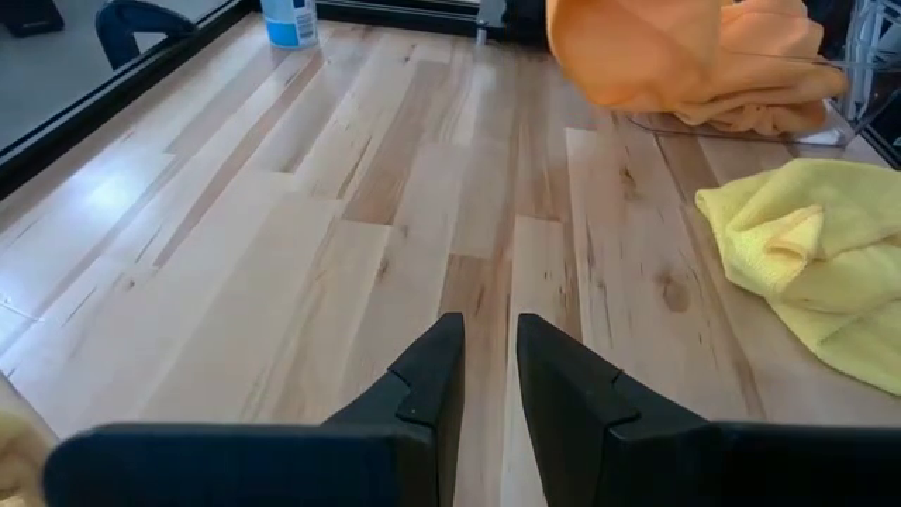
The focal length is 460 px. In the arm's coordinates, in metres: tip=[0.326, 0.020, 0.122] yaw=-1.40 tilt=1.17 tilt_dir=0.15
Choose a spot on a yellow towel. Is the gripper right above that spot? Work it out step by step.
Yellow towel: at (805, 218)
Where the gripper would land: below the image
Offset right in the image ≈ 0.183 m
Offset up in the image ≈ 0.127 m
Image right, in the arm's axes = (cos(yaw), sin(yaw)) = (cos(-1.40), sin(-1.40)) = (0.170, -0.985)
Image up, in the arm's axes = (-sin(yaw), cos(yaw)) = (0.985, 0.170)
Move = offset right × image right + offset up × image up = 0.183 × (0.170, -0.985) + 0.127 × (0.985, 0.170) = (0.156, -0.159) m
Target = tip + move = (0.326, 0.020) + (0.156, -0.159) = (0.482, -0.139) m
Distance to move = √(0.156² + (-0.159)²) = 0.223 m
Lined up (within 0.02 m)? 0.223 ≥ 0.02, so no
